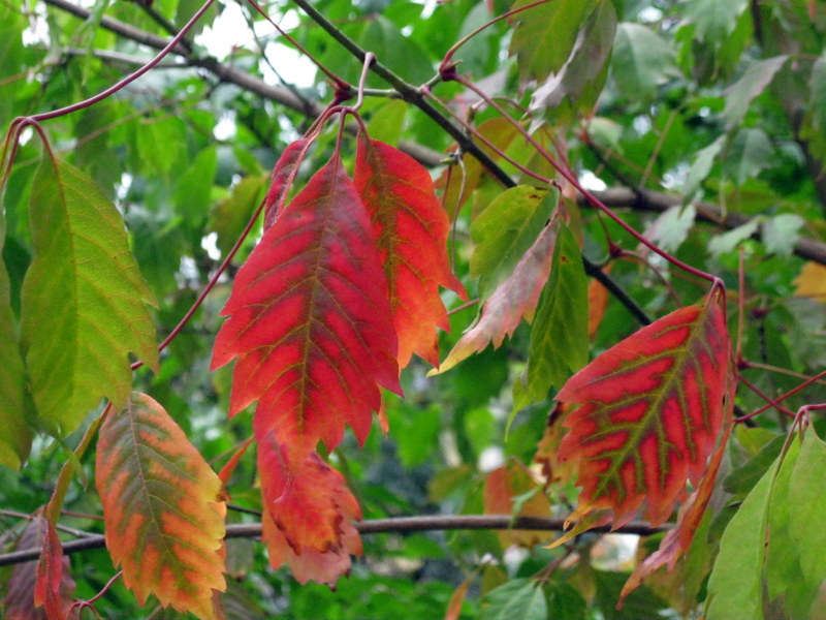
Q1. What is the distance between the camera and pixel [488, 256]?
A1. 47.9 cm

Q2. How far is the small green leaflet @ [80, 301] from where the picture was taken?
A2. 39.9 cm

Q3. Compute the depth of the drooping leaf @ [311, 321] in camera coordinates.
A3. 39.7 cm

